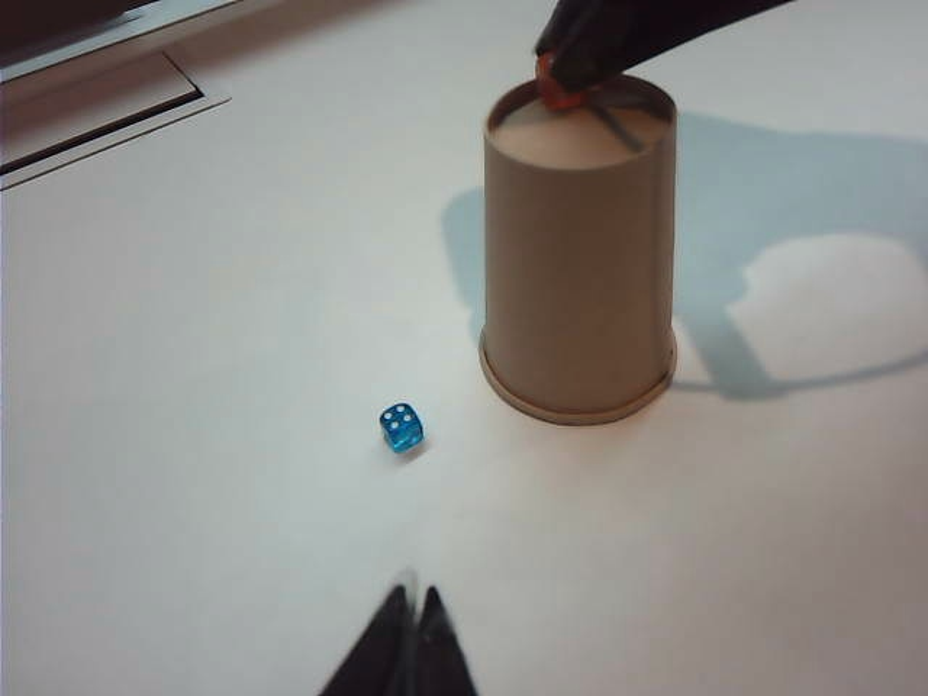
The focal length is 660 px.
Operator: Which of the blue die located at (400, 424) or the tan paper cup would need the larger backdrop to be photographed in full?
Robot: the tan paper cup
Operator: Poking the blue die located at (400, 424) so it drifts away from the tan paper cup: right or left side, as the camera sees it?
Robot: right
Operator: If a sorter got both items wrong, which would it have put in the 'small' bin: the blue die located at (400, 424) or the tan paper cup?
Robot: the tan paper cup
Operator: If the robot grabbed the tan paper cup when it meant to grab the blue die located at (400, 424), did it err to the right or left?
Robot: right
